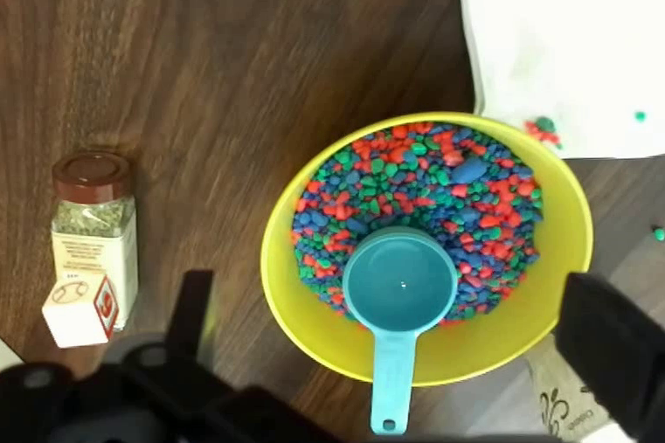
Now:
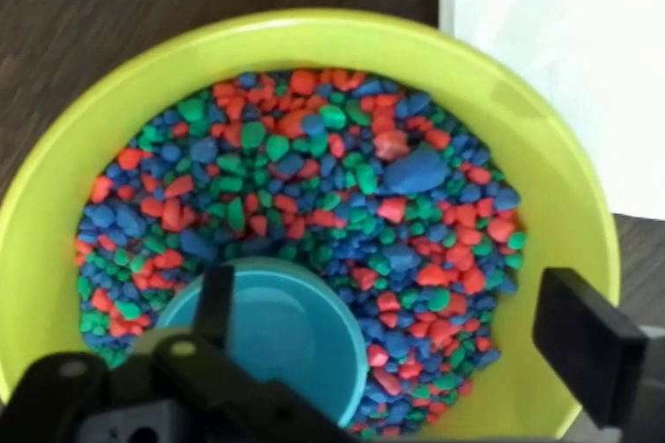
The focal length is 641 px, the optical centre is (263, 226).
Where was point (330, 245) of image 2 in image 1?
[429, 213]
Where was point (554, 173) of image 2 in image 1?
[543, 162]
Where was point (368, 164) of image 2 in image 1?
[442, 170]
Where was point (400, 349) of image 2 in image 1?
[477, 262]
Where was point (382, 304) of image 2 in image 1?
[463, 240]
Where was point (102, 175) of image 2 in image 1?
[301, 197]
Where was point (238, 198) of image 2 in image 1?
[375, 198]
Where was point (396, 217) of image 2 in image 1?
[462, 194]
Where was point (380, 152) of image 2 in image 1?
[448, 163]
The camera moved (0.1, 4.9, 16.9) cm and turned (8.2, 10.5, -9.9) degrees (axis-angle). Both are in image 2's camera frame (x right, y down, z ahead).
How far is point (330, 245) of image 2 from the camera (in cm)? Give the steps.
Same point in image 1: (429, 213)
Lens distortion: small
Without the rotation = (429, 213) rotated by (-8.2, -10.5, 9.9) degrees = (301, 322)
Disparity in y = 322 − 245 = 77 px
Pixels from centre = 322 − 226 = 96 px
Depth = (focal length × move down − pixels from centre × move ahead) / disparity = (641 × 4.9 − 96 × 16.9) / 77 = (3140.9 − 1622.4) / 77 = 1518.5 / 77 = 19.7 cm
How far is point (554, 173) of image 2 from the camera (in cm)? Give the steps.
Same point in image 1: (543, 162)
Lens distortion: small
Without the rotation = (543, 162) rotated by (-8.2, -10.5, 9.9) degrees = (411, 291)
Disparity in x = 411 − 554 = -143 px
Pixels from centre = 411 − 263 = 148 px
Depth = (focal length × move right − pixels from centre × move ahead) / disparity = (641 × 0.1 − 148 × 16.9) / (-143) = (64.1 − 2501.2) / (-143) = -2437.1 / (-143) = 17.0 cm
